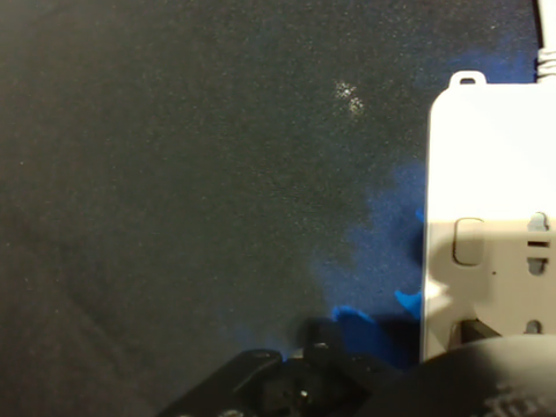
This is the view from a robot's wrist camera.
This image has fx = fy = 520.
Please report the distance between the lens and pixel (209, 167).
Pixel (209, 167) sits 25.0 centimeters from the camera.
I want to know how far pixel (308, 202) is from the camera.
The distance between the lens and pixel (308, 202) is 24.1 centimeters.
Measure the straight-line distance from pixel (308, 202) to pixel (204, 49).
The straight-line distance between pixel (308, 202) and pixel (204, 49) is 8.6 centimeters.
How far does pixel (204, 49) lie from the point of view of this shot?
Pixel (204, 49) is at a depth of 24.6 centimeters.
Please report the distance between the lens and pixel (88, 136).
Pixel (88, 136) has a depth from the camera of 26.2 centimeters.
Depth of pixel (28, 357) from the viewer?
Judging by eye, pixel (28, 357) is 27.8 centimeters from the camera.
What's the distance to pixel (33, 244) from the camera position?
The estimated depth of pixel (33, 244) from the camera is 27.3 centimeters.
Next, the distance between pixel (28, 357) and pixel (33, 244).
In the real scene, pixel (28, 357) and pixel (33, 244) are separated by 5.8 centimeters, point to point.
